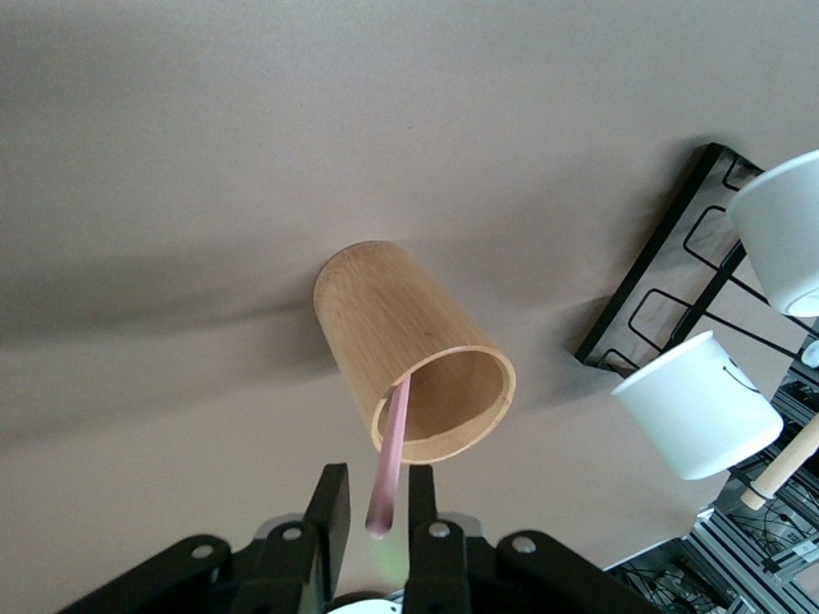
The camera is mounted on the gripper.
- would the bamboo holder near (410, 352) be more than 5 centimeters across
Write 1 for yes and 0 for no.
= 1
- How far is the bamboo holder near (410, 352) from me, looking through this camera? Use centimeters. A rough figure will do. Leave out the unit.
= 24
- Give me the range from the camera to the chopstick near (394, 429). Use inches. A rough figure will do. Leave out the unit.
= 8
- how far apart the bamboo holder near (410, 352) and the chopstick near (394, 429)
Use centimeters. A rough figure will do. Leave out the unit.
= 5
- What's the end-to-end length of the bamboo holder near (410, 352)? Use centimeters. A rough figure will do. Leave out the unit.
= 14
